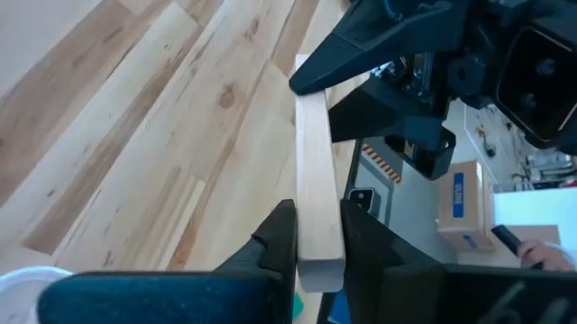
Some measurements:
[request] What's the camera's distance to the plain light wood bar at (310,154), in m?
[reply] 0.114 meters.
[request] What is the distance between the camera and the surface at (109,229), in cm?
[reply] 25.1 centimeters.
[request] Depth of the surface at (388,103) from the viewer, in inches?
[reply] 7.0 inches.
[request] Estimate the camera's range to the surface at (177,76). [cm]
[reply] 31.9 centimeters.
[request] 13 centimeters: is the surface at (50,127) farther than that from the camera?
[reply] Yes.
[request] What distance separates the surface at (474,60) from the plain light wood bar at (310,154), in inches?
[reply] 4.2 inches.
